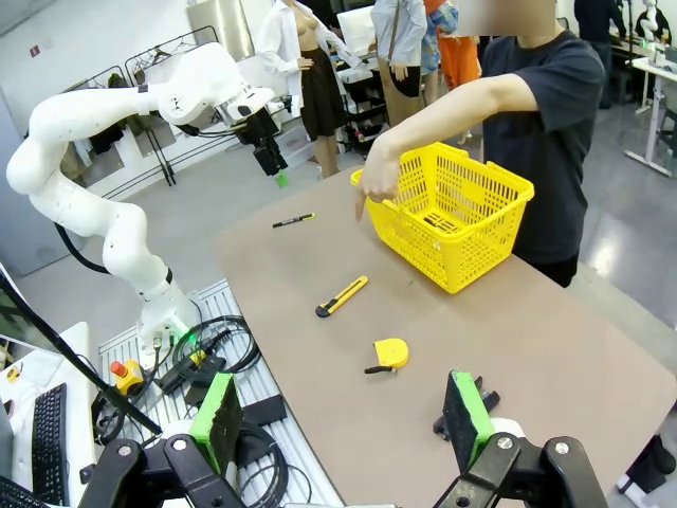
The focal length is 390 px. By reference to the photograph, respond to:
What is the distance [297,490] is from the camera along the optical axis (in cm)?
63.2

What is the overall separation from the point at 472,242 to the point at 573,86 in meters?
0.389

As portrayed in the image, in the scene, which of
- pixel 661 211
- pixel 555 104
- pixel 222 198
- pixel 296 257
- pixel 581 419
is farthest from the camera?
pixel 222 198

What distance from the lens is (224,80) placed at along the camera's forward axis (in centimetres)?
66.1

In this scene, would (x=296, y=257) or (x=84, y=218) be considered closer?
(x=84, y=218)

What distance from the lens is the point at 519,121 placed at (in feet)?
2.489

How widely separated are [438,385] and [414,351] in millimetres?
92

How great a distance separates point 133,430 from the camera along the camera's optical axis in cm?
81.6

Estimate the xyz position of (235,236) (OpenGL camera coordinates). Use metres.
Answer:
(-0.332, 0.100, -1.283)

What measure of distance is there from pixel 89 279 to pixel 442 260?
3.255 meters

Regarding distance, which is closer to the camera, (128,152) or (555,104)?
(555,104)

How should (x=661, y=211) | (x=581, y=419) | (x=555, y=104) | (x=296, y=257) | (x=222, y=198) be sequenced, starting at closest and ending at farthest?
(x=581, y=419) < (x=555, y=104) < (x=296, y=257) < (x=661, y=211) < (x=222, y=198)

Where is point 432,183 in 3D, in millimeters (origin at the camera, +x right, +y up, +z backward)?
(278, 230, -1039)

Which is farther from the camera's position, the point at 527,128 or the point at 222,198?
the point at 222,198

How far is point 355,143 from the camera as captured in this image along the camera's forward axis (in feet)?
11.612

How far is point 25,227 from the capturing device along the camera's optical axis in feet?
10.097

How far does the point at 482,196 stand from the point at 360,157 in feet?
9.153

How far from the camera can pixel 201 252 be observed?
114.14 inches

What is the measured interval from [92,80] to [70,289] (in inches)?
86.44

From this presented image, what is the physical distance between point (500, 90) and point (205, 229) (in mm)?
2890

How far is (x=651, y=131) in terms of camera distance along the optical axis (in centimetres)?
206.7

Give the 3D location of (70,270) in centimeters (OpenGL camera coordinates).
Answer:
(-260.7, -4.3, -322.6)

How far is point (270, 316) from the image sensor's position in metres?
0.931
